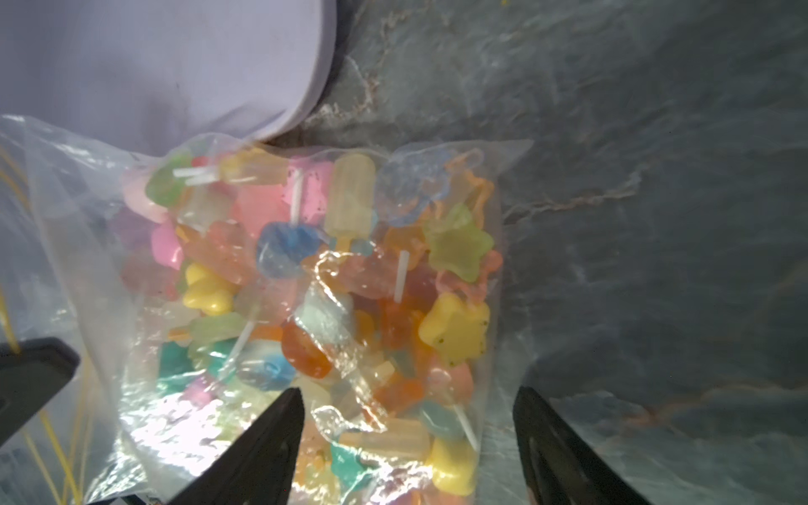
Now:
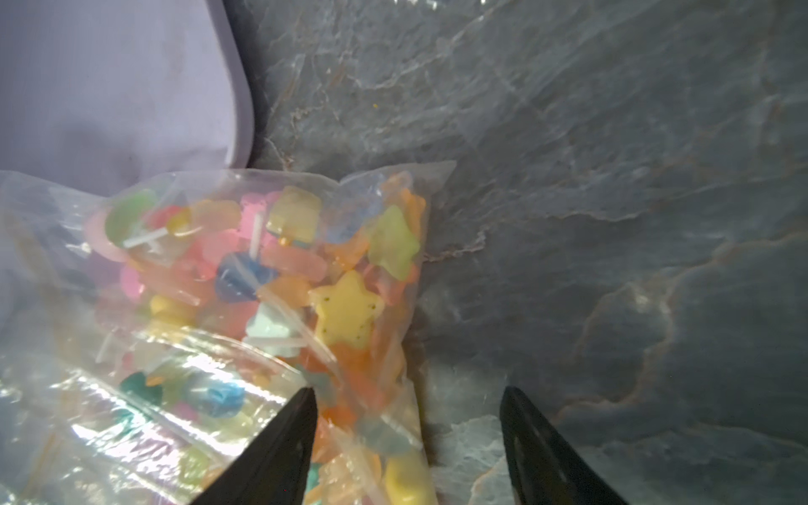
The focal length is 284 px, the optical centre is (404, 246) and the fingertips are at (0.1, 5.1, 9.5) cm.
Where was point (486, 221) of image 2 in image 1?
[646, 158]
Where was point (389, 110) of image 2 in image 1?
[524, 8]
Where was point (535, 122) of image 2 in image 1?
[755, 18]
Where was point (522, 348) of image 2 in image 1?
[667, 318]
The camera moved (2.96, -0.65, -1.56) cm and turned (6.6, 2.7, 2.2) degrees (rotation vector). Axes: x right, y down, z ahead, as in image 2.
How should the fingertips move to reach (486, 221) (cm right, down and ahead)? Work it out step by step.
Same point in image 1: (646, 158)
Lens distortion: small
With the camera's turn undone = (646, 158) rotated by (-6.6, -2.7, -2.2) degrees = (615, 187)
Shift in x = 615 - 486 = 129 px
Pixels from centre = 615 - 404 = 211 px
Depth = (focal length * move right - pixels from centre * move ahead) / shift = (284 * 2.96 - 211 * (-1.56)) / 129 = (840.64 - (-329.16)) / 129 = 1169.8 / 129 = 9.1 cm
Right of the camera = (x - centre x) * depth / focal length = (486 - 404) * 9.1 / 284 = 2.6 cm
Down from the camera = (y - centre y) * depth / focal length = (221 - 246) * 9.1 / 284 = -0.8 cm
Offset = (right, down, depth) - fingertips = (2.6, -0.8, 9.1) - (0.1, 5.1, 9.5) = (2.5, -5.9, -0.4) cm
Would the fingertips close on that exact spot? no
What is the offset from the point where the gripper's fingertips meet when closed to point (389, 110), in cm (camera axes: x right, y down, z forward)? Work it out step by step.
Same point in image 1: (524, 8)
Lens distortion: small
With the camera's turn undone = (524, 8) rotated by (-6.6, -2.7, -2.2) degrees = (492, 59)
Shift in x = 492 - 389 = 103 px
Pixels from centre = 492 - 404 = 88 px
Depth = (focal length * move right - pixels from centre * move ahead) / shift = (284 * 2.96 - 88 * (-1.56)) / 103 = (840.64 - (-137.28)) / 103 = 977.92 / 103 = 9.5 cm
Right of the camera ~ -0.5 cm
Down from the camera ~ -4.2 cm
Offset = (right, down, depth) - fingertips = (-0.5, -4.2, 9.5) - (0.1, 5.1, 9.5) = (-0.6, -9.3, 0.0) cm
Would the fingertips close on that exact spot? no
